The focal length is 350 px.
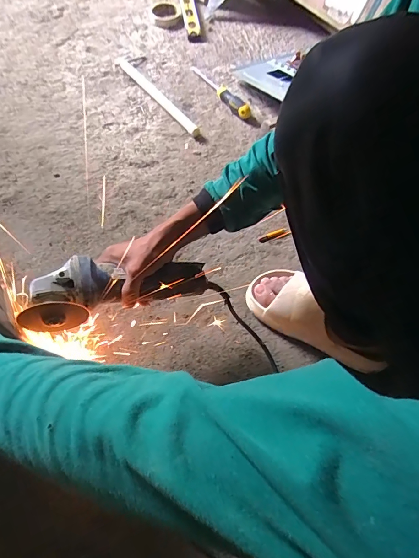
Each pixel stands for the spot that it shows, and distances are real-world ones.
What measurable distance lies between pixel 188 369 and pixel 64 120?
0.68 meters

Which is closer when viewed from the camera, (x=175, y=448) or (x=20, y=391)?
(x=175, y=448)

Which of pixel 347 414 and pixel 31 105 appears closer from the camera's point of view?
pixel 347 414

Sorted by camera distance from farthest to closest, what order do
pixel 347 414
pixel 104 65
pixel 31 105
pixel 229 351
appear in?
pixel 104 65
pixel 31 105
pixel 229 351
pixel 347 414

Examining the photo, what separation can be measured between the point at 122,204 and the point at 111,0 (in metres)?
0.74

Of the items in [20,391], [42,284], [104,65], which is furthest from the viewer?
[104,65]

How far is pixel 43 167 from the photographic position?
80.1 centimetres

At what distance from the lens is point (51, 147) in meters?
0.83

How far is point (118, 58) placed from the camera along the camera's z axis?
38.91 inches

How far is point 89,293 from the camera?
465 millimetres

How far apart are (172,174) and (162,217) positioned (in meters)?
0.12

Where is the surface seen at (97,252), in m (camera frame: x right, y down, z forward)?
(-0.219, -0.046, 0.689)

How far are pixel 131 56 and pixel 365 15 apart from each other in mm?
564

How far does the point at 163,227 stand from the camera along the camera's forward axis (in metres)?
0.49

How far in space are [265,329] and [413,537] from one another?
52.9 centimetres

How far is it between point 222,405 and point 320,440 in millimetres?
45

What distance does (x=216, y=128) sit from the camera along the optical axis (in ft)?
2.90

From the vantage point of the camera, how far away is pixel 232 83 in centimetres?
96.0

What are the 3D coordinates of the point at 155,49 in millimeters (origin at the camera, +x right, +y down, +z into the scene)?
(-151, -607, 1044)

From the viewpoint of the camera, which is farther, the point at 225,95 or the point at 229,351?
the point at 225,95

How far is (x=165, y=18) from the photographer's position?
108.4 centimetres

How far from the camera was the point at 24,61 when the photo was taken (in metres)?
0.97

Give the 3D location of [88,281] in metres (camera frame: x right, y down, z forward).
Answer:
(-0.161, 0.007, 0.461)
